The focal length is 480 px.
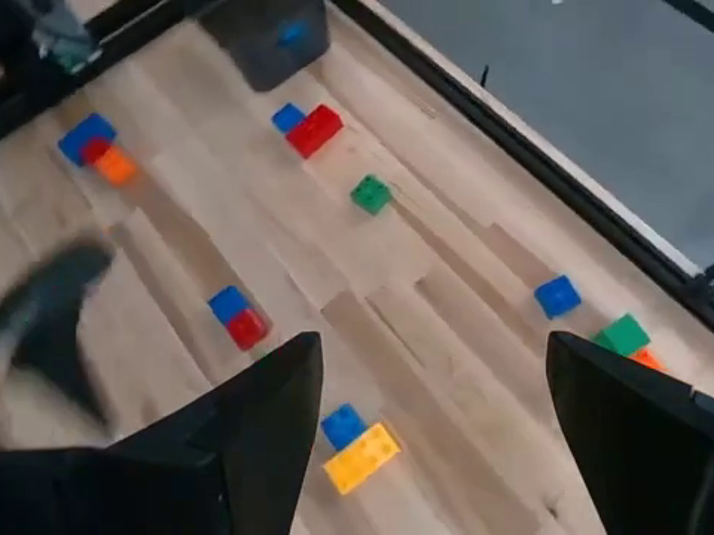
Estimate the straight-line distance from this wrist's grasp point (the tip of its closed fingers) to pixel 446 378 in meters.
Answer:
0.38

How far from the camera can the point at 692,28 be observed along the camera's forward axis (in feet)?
5.10

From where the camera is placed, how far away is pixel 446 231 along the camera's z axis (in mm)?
520

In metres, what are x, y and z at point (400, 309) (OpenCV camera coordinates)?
(0.046, 0.044, 0.498)

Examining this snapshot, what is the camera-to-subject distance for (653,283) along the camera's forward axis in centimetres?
46.2

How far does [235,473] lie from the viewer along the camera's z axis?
6.4 cm

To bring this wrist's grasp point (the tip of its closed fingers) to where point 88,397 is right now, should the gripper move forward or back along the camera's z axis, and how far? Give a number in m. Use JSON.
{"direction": "forward", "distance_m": 0.167}

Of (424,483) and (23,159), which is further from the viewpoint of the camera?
(23,159)

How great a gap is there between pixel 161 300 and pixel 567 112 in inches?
56.31

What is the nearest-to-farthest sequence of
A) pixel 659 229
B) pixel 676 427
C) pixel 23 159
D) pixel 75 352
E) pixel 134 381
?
pixel 676 427, pixel 75 352, pixel 134 381, pixel 23 159, pixel 659 229

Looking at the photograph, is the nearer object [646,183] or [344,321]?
[344,321]

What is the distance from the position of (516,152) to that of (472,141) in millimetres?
53

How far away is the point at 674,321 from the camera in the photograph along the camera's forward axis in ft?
1.46

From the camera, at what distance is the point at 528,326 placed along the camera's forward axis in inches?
18.50

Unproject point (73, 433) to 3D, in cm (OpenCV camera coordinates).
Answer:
(-28.6, 16.8, 51.0)

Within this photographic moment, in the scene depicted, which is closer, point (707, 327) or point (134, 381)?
point (707, 327)

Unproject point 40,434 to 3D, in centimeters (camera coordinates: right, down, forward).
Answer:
(-32.1, 17.1, 51.5)

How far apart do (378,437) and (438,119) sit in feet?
1.19

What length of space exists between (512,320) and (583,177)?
0.576ft

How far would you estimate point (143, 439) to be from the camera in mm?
63

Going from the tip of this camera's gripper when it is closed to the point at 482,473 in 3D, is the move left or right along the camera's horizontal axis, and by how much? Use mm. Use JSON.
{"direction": "right", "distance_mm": 96}

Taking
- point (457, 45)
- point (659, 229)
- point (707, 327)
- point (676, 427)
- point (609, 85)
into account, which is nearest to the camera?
point (676, 427)

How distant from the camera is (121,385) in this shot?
0.52 meters

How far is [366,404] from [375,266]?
0.14 metres

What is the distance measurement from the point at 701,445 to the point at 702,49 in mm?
1982

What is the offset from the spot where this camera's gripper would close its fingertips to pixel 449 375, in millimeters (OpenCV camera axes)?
(72, 86, 359)

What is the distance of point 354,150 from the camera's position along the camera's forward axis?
57.4 cm
